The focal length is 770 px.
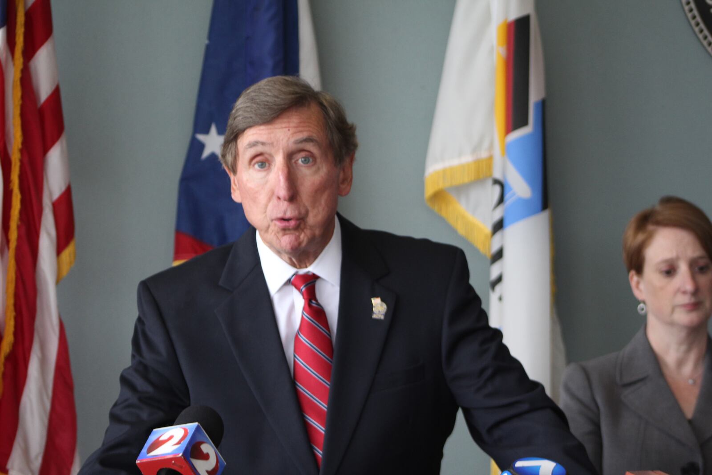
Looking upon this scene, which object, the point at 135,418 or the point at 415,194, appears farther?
the point at 415,194

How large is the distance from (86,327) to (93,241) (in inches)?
14.3

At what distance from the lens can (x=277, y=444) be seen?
1.74 meters

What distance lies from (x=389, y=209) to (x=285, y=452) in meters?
1.88

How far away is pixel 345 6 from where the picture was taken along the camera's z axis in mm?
3449

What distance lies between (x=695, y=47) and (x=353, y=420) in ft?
9.17

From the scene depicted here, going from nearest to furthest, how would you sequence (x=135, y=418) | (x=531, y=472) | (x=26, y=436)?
(x=531, y=472)
(x=135, y=418)
(x=26, y=436)

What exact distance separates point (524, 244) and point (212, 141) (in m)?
1.33

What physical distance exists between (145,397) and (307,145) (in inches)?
27.4

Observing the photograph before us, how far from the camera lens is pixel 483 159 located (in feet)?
10.6

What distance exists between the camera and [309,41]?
3215 mm

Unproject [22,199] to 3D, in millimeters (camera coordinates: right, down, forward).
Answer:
(-1243, -141, 2879)

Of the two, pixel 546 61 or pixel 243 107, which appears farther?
pixel 546 61

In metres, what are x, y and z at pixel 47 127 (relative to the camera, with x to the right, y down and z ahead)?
(-1.18, -0.42, 2.94)

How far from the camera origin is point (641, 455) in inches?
89.7

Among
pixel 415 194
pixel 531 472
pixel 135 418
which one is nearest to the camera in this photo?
pixel 531 472

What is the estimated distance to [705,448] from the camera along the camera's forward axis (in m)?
2.26

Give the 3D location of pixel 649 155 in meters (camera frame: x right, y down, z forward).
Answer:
(1.37, -0.38, 3.59)

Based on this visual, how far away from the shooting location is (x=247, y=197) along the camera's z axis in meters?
1.87

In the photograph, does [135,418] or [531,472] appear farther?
[135,418]

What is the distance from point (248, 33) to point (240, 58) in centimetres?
11

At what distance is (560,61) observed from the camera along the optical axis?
3527mm

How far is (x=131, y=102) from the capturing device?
330cm
